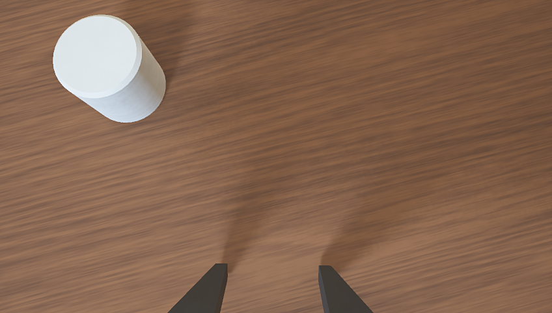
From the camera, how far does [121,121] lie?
0.145 metres

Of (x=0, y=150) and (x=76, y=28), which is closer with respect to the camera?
(x=76, y=28)

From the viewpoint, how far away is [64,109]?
0.148 m

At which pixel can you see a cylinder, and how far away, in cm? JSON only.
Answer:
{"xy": [109, 68], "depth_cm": 12.1}

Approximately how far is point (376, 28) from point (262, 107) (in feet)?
0.168

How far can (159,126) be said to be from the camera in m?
0.147

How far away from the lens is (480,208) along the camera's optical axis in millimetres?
139

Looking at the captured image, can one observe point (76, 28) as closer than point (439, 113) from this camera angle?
Yes

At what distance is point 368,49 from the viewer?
0.151m

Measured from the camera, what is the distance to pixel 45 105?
0.149 metres

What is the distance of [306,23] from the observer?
15.3cm

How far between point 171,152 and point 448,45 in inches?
4.16

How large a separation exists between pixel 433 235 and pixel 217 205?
72mm

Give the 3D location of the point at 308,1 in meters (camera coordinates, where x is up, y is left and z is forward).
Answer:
(0.057, -0.012, 0.155)

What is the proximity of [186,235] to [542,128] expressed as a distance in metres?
0.127

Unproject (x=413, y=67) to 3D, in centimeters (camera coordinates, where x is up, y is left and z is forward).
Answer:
(3.2, -4.9, 14.9)

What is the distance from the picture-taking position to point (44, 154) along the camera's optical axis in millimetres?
145
